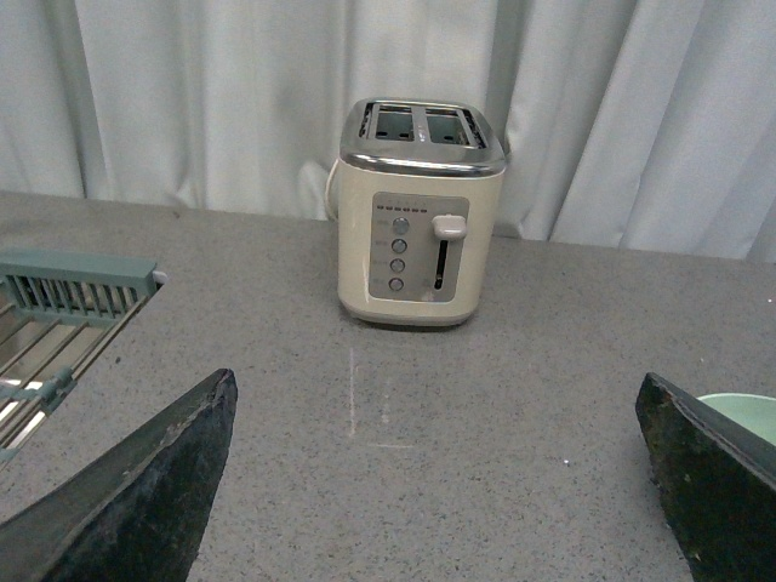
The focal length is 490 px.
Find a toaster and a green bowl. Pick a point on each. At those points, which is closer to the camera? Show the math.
Toaster: at (421, 164), depth: about 40.8 cm
Green bowl: at (753, 411), depth: about 36.8 cm
Compare the depths: 36.8 < 40.8
Closer to the camera: green bowl
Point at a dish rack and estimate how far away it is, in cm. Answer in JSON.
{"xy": [66, 302], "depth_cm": 60.6}
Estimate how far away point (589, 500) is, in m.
0.35
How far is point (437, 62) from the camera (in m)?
0.58
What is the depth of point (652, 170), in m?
0.65
